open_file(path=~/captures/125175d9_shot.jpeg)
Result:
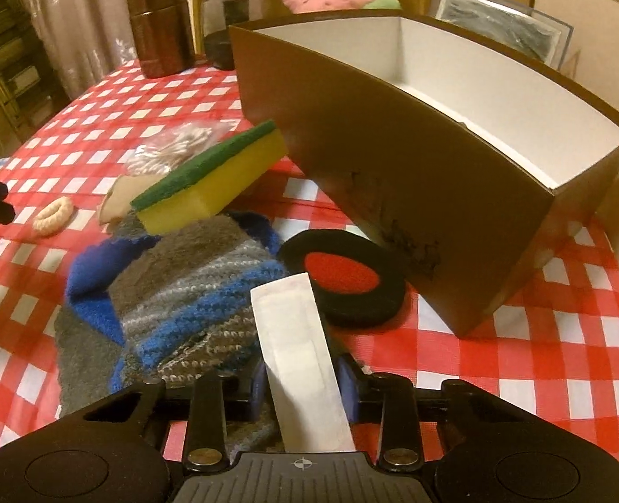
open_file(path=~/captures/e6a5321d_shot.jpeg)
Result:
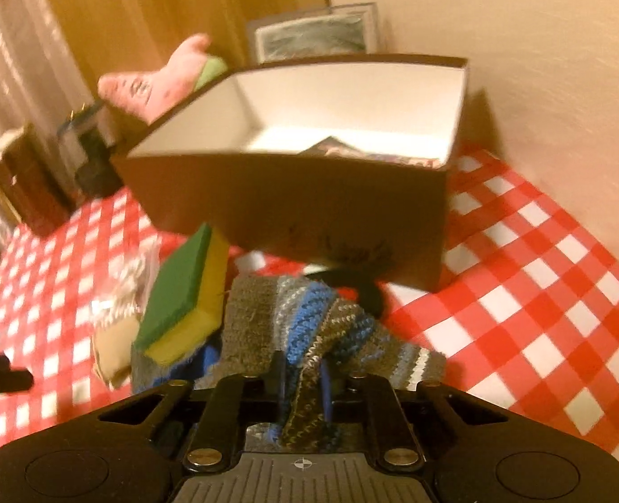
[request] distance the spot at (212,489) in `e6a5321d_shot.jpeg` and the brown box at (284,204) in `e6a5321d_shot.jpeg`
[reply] approx 219 mm
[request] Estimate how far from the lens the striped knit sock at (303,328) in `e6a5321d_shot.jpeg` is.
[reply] Its depth is about 133 mm.
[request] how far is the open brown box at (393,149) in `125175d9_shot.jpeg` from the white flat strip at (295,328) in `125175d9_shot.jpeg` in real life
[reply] Straight line: 109 mm.
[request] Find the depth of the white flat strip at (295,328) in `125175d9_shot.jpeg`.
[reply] That's 124 mm.
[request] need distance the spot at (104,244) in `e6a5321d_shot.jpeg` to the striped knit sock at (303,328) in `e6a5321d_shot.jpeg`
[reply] Just about 407 mm.
